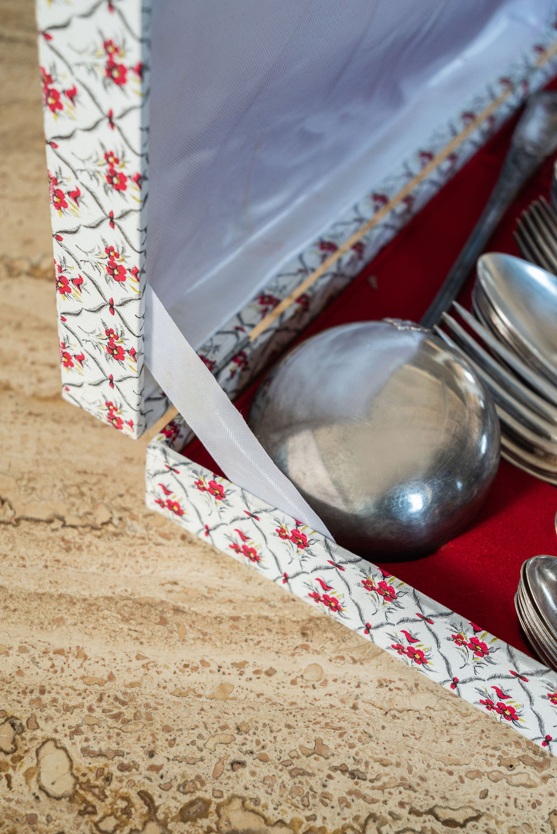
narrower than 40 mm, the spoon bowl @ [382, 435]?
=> no
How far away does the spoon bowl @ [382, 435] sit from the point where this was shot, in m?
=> about 0.380 m
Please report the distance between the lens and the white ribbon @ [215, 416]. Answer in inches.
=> about 15.3 in
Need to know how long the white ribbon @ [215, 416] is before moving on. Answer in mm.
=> about 116 mm
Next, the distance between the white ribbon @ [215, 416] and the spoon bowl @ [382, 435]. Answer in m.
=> about 0.063 m
